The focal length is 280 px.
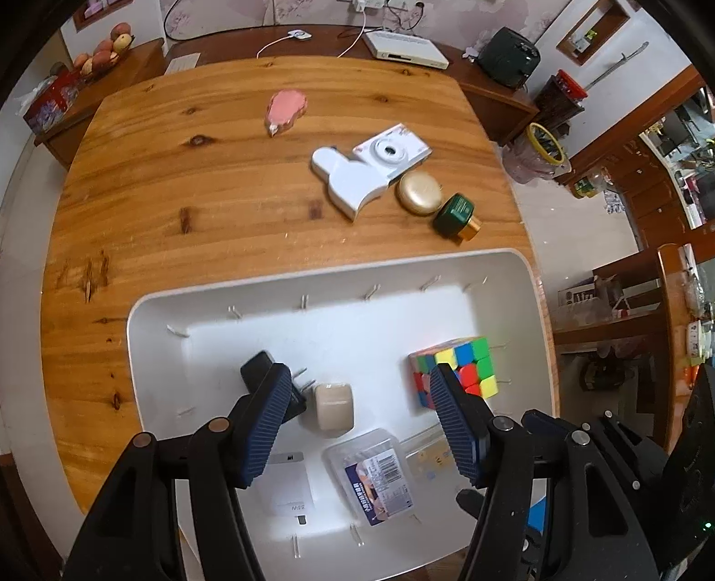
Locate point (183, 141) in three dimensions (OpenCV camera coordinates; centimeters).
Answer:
(-20.6, -17.9, 25.1)

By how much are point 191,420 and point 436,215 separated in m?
0.32

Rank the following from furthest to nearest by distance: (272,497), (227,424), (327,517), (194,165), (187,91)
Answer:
(187,91) > (194,165) > (327,517) > (272,497) > (227,424)

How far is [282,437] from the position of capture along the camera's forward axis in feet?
0.69

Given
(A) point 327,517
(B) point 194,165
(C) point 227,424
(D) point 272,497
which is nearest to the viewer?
(C) point 227,424

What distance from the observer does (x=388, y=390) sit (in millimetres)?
239

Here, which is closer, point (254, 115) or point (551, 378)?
point (551, 378)

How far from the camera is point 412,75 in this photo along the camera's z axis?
1.196ft

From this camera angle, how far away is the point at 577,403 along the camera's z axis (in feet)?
3.41

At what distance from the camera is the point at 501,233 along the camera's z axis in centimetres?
31.5

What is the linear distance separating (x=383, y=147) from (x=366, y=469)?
0.31 meters

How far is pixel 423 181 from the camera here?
0.28 meters

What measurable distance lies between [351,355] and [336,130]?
0.26m

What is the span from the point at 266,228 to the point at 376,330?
14.0 cm

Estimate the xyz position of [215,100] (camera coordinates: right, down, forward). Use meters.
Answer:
(-0.188, -0.253, 0.273)

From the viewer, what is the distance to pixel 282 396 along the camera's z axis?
0.10 meters

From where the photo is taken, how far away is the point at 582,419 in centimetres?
102.7

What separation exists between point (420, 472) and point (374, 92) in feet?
1.51

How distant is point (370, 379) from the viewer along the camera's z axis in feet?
0.78

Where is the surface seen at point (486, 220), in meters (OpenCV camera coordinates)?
(0.159, -0.088, 0.314)

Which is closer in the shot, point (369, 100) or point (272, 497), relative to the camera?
point (272, 497)

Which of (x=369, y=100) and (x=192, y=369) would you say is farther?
(x=369, y=100)

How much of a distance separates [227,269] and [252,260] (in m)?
0.03
